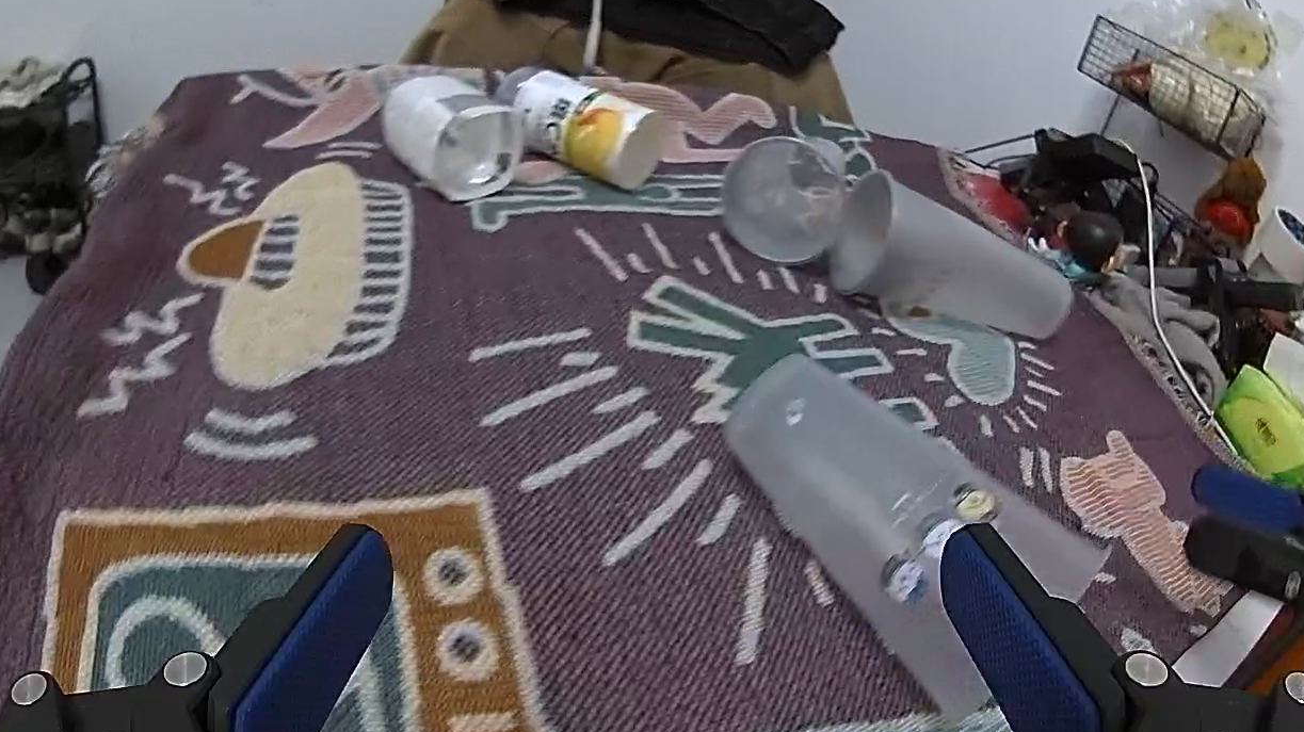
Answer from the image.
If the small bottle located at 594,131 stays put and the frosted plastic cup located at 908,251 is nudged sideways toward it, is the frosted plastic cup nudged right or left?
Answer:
left
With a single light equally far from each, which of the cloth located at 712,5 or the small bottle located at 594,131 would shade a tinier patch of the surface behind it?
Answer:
the small bottle
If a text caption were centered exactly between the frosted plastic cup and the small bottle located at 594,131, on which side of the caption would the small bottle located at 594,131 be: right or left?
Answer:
left
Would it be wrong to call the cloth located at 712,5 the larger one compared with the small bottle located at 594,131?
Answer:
no
